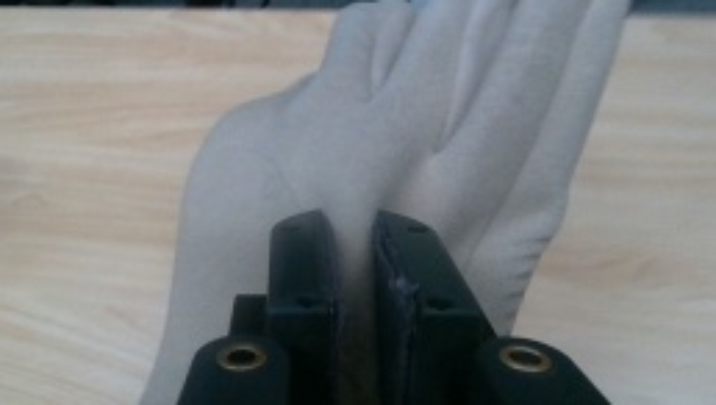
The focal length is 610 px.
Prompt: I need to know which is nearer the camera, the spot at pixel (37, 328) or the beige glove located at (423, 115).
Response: the beige glove located at (423, 115)

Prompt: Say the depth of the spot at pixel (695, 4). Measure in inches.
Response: about 56.5 inches

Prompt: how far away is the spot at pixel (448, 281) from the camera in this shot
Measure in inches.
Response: about 3.2 inches

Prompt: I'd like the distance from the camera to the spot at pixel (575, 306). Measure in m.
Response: about 0.254 meters

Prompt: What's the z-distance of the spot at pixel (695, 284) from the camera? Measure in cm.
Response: about 25.8 centimeters

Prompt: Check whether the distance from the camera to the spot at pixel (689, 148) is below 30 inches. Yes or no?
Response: yes

